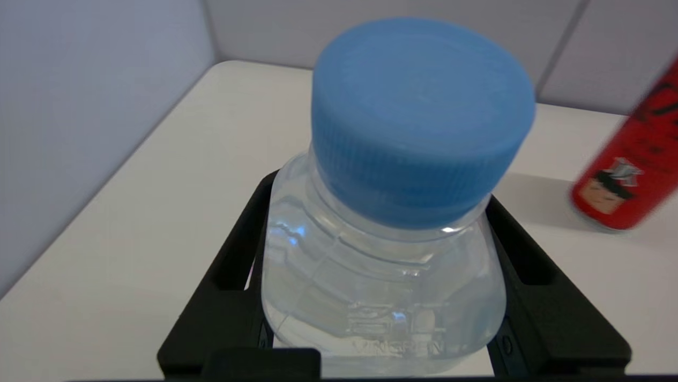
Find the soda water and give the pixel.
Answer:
(383,277)

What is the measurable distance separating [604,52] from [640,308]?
0.258m

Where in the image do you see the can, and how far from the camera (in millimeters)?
(625, 176), 249 millimeters

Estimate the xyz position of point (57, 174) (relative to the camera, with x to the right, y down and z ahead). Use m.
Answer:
(-0.224, -0.013, 0.277)

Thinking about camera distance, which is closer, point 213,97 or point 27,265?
point 27,265

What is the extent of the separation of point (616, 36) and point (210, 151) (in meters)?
0.419

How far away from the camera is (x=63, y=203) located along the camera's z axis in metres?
0.286

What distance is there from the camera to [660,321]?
235 millimetres

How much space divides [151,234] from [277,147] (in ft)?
0.455

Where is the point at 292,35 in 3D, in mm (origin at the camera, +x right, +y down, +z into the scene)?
(-56, -187, 419)

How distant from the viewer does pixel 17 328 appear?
0.232 meters

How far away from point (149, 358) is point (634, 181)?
0.356 meters

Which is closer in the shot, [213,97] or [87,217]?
[87,217]

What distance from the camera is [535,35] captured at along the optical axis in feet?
1.160

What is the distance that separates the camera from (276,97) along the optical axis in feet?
1.334

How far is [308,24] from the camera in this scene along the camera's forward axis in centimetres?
40.5

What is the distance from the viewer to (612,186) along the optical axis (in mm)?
259

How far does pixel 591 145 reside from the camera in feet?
1.166

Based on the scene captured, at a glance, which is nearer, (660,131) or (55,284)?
(660,131)
